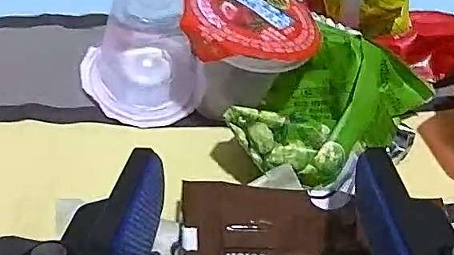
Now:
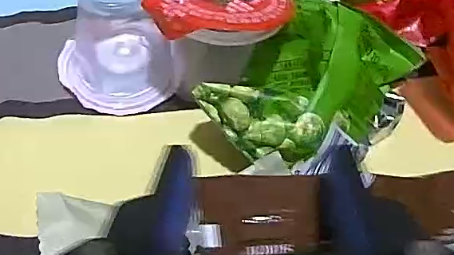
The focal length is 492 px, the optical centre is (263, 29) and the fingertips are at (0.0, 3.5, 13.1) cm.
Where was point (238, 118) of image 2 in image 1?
[263, 141]
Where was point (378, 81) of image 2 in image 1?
[391, 113]
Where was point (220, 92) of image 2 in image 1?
[248, 116]
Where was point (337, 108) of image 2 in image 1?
[356, 138]
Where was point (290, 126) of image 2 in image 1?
[312, 152]
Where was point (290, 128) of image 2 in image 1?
[312, 155]
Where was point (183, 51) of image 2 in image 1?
[208, 70]
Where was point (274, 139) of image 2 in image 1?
[296, 164]
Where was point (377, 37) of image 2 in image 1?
[393, 71]
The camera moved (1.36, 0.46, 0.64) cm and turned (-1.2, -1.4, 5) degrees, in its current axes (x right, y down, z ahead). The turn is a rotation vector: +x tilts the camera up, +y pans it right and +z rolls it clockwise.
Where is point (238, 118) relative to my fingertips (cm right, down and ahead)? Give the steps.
Same point in image 1: (263, 141)
Lens distortion: small
Corrected for the turn = (263, 141) rotated by (1.2, 1.4, -5) degrees = (284, 129)
Parallax in x = 284 - 238 = 46 px
Pixels from centre = 284 - 263 = 21 px
Depth = (focal length × move right - pixels from centre × move ahead) / parallax = (492 × 1.36 - 21 × 0.64) / 46 = (669.12 - 13.44) / 46 = 655.68 / 46 = 14.3 cm
Right of the camera = (x - centre x) × depth / focal length = (238 - 263) × 14.3 / 492 = -0.7 cm
Down from the camera = (y - centre y) × depth / focal length = (118 - 29) × 14.3 / 492 = 2.6 cm
Offset = (right, down, depth) - fingertips = (-0.7, 2.6, 14.3) - (0.0, 3.5, 13.1) = (-0.7, -0.9, 1.2) cm
Between the fingers? maybe
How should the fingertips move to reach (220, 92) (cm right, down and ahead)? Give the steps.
Same point in image 1: (248, 116)
Lens distortion: small
Corrected for the turn = (248, 116) rotated by (1.2, 1.4, -5) degrees = (267, 106)
Parallax in x = 267 - 220 = 47 px
Pixels from centre = 267 - 263 = 4 px
Depth = (focal length × move right - pixels from centre × move ahead) / parallax = (492 × 1.36 - 4 × 0.64) / 47 = (669.12 - 2.56) / 47 = 666.56 / 47 = 14.2 cm
Right of the camera = (x - centre x) × depth / focal length = (220 - 263) × 14.2 / 492 = -1.2 cm
Down from the camera = (y - centre y) × depth / focal length = (92 - 29) × 14.2 / 492 = 1.8 cm
Offset = (right, down, depth) - fingertips = (-1.2, 1.8, 14.2) - (0.0, 3.5, 13.1) = (-1.2, -1.7, 1.1) cm
Between the fingers? no
